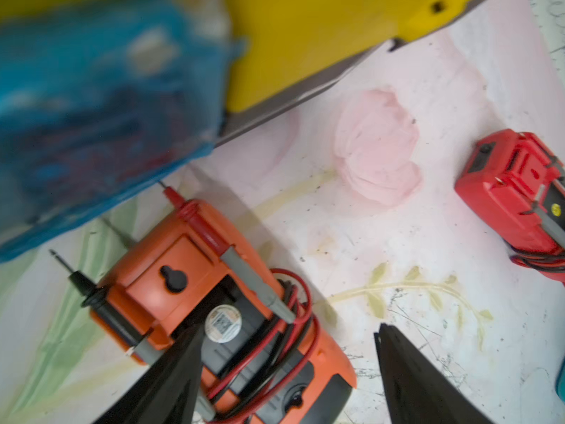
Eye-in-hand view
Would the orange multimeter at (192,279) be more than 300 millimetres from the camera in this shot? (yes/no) no
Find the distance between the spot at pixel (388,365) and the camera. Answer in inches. around 3.4 inches
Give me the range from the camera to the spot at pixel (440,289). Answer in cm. around 25.6 centimetres
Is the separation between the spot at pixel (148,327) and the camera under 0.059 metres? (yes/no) no
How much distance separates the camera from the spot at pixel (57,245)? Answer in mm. around 152 millimetres
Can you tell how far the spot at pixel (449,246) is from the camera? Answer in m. around 0.260 metres
